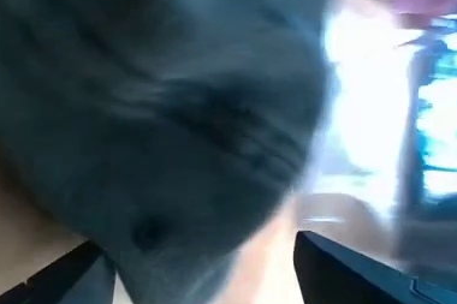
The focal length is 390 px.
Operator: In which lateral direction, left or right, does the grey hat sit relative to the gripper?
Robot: Left.
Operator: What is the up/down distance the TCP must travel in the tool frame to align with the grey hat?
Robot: 5.0cm up.
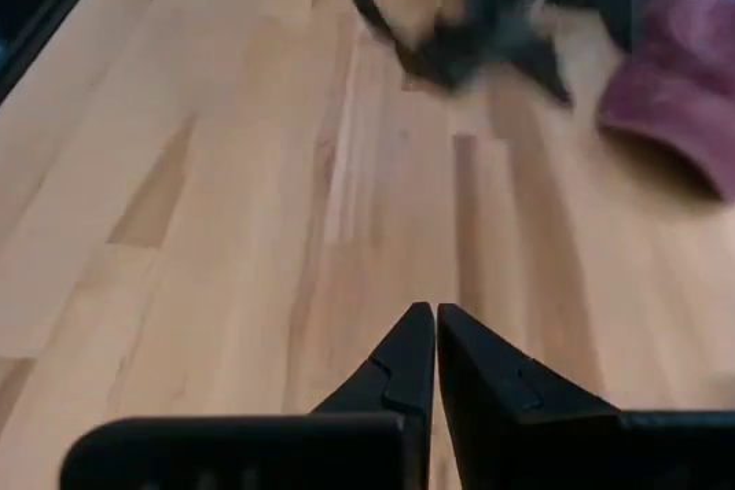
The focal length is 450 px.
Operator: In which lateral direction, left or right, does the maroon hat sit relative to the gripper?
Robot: Right.
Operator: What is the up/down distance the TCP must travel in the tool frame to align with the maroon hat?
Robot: 4.8cm up.
